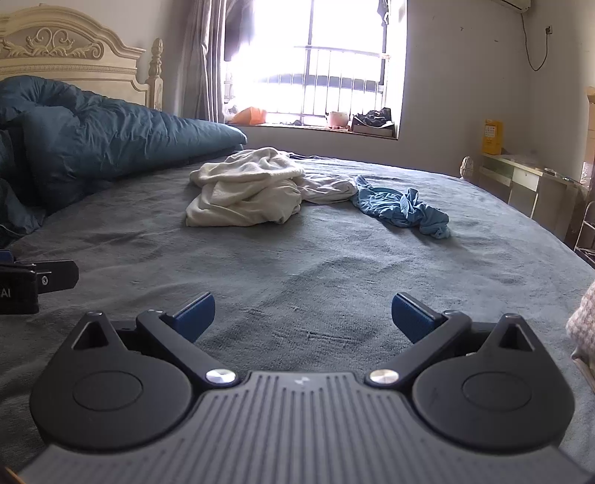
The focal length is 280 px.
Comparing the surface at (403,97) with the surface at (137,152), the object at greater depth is the surface at (403,97).
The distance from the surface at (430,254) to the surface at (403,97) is 181 cm.
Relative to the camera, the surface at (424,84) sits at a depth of 175 cm.
